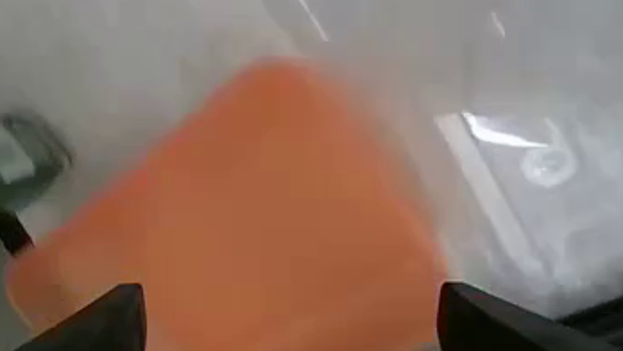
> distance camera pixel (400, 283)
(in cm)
30.6 centimetres
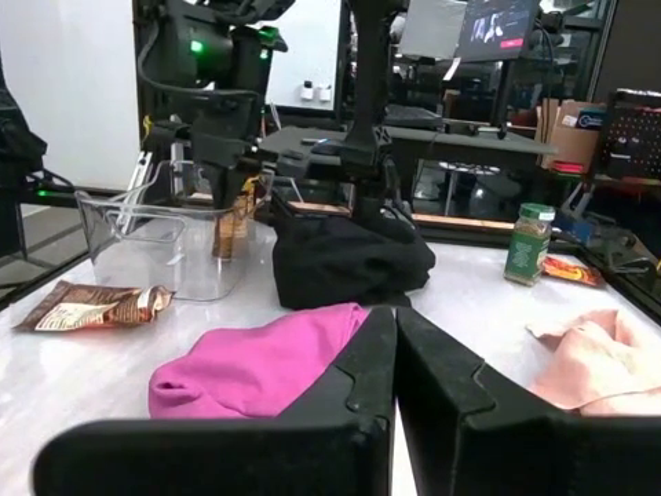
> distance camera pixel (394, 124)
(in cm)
114.1 centimetres
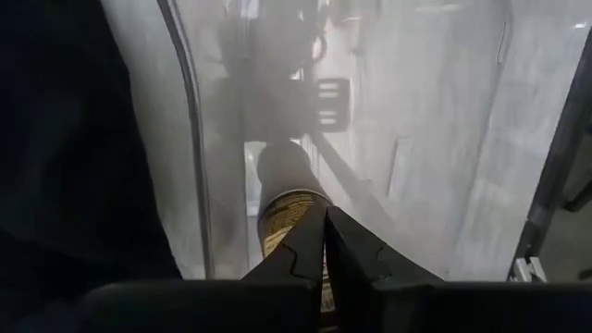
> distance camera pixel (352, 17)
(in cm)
15.1 centimetres
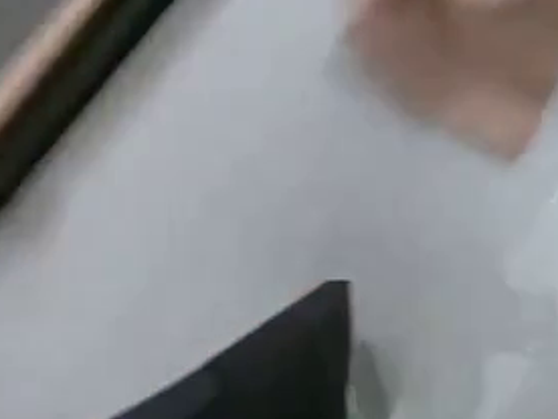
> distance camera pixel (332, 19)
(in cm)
31.6 centimetres
